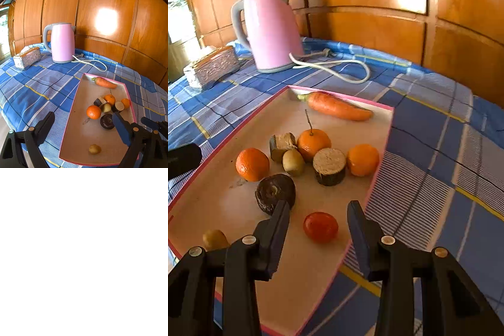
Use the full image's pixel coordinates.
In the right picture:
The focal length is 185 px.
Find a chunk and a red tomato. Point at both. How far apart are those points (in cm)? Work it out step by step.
Chunk: pixel (330, 166), depth ≈ 18.9 cm
Red tomato: pixel (321, 227), depth ≈ 15.2 cm
Offset across the image ≈ 5.2 cm
Depth offset = 18.9 - 15.2 = 3.7 cm
Distance = √(offset across the image² + depth offset²) = √(5.2² + 3.7²) = 6.4 cm
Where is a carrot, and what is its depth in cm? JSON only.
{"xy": [337, 107], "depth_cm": 26.9}
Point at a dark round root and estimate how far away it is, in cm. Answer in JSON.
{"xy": [276, 193], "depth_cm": 17.3}
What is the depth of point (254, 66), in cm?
52.9
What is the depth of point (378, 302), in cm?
11.5
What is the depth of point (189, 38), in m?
2.154
